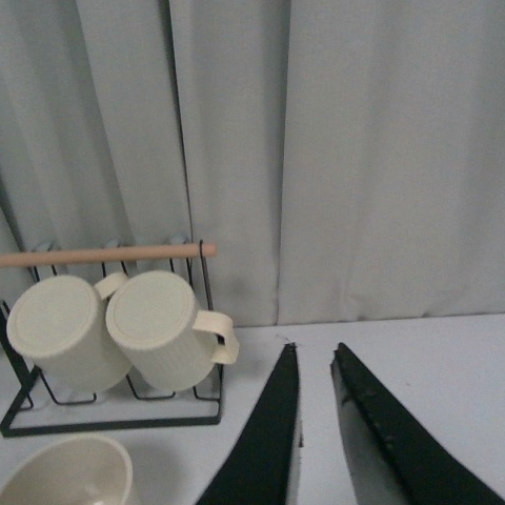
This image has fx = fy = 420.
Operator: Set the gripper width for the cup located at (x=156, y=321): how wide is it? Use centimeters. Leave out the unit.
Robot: 7.1
